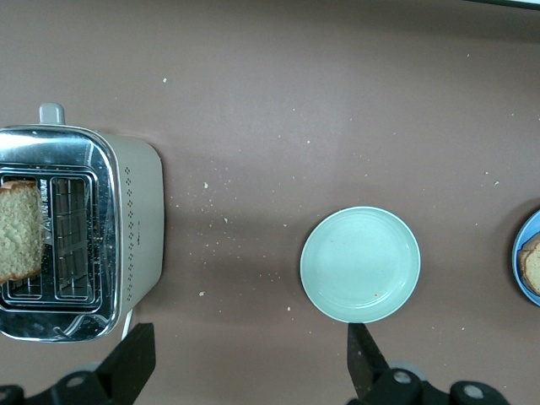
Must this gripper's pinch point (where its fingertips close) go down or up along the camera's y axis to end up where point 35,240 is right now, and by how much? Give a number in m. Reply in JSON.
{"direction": "up", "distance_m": 0.025}

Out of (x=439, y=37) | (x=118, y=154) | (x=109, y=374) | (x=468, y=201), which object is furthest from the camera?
(x=468, y=201)

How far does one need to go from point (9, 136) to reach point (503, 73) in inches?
27.10

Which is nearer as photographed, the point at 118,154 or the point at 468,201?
the point at 118,154

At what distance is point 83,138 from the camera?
0.344 meters

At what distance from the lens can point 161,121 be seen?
52.1cm

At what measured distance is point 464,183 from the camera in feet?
1.784

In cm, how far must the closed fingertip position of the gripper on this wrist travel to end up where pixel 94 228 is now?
26.9

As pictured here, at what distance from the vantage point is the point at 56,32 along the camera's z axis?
0.501 metres

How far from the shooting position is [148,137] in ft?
1.719

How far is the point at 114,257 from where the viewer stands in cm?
36.5

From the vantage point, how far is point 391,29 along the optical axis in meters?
0.511

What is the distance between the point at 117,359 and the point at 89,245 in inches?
11.24

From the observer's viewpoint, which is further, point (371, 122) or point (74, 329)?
point (371, 122)

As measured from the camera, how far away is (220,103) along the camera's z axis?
52.0cm

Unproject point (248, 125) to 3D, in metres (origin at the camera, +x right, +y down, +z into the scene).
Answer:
(-0.039, -0.130, 0.525)

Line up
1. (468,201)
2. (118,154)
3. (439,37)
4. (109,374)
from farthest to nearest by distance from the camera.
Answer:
(468,201) > (439,37) > (118,154) > (109,374)

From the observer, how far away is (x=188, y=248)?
548 millimetres

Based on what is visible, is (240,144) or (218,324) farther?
(218,324)

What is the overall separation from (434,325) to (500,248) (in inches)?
6.88

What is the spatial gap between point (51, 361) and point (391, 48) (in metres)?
0.781

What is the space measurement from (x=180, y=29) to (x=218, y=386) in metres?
0.603

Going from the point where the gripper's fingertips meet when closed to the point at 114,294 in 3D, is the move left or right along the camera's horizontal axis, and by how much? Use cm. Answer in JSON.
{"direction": "left", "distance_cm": 17.1}

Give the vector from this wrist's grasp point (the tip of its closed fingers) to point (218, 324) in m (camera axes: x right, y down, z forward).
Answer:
(-0.084, 0.143, 0.401)

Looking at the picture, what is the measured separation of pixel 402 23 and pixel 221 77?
0.978ft

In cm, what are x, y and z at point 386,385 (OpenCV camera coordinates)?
(3.5, 5.5, 10.0)

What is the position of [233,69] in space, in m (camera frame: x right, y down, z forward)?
(-0.062, -0.215, 0.514)
